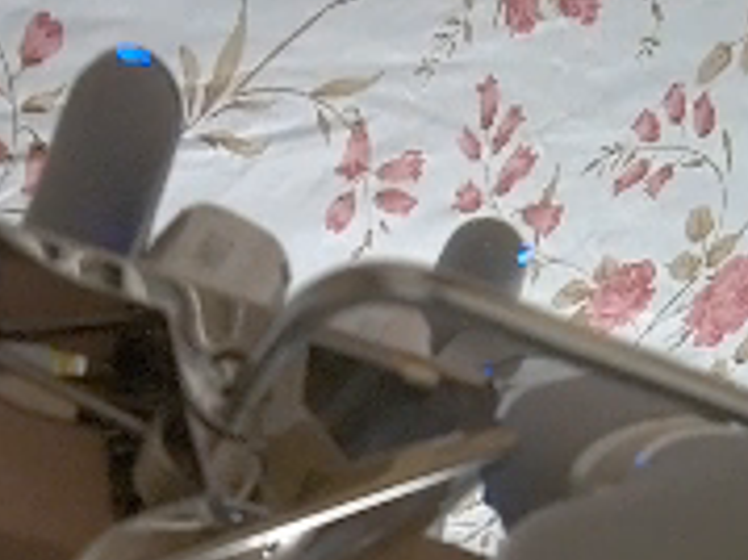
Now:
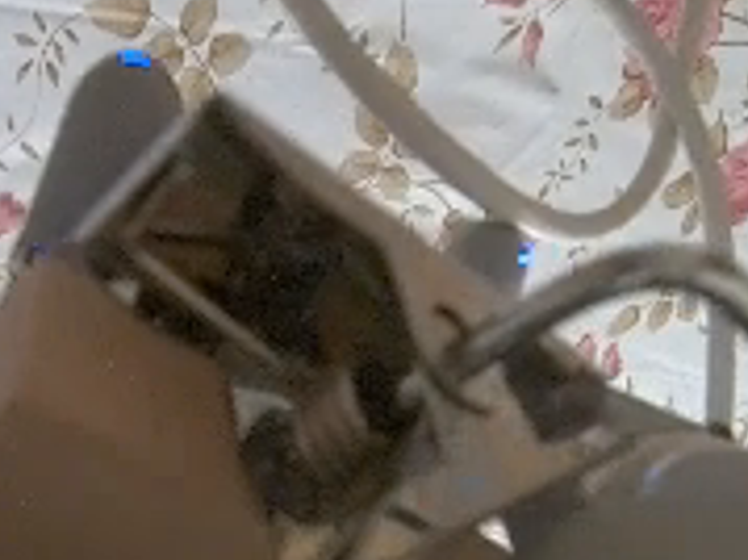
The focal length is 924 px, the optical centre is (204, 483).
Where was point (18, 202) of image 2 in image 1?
[56, 21]
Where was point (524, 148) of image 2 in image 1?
out of view
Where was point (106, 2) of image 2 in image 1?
out of view
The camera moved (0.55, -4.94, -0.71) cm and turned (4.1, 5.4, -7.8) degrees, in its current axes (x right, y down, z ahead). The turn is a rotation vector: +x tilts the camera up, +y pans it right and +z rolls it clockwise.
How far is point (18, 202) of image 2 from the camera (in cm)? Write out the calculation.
Same point in image 1: (56, 21)
Lens distortion: small, but non-square pixels can throw off triangulation
Estimated depth ≈ 41.3 cm
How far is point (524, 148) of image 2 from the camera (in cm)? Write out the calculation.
Same point in image 1: out of view, so can't triangulate
Estimated depth ≈ 47.7 cm
